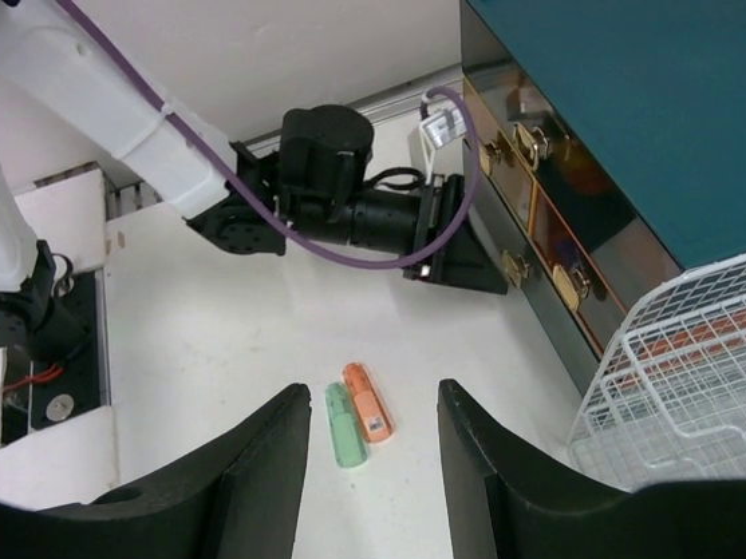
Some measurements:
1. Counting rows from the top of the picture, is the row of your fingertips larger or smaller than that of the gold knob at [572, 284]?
The row number is larger for the fingertips.
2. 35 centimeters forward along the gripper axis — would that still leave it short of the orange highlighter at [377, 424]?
No
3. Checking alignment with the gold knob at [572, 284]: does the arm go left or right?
It's right for the gold knob at [572, 284].
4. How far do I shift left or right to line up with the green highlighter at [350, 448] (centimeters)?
Maybe 3.2 centimeters to the left.
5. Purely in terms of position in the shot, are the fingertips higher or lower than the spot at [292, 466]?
The fingertips are higher in the shot.
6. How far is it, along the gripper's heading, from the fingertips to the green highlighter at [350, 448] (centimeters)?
Around 14.2 centimeters forward.
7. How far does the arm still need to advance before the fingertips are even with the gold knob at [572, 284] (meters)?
Approx. 0.200 meters.
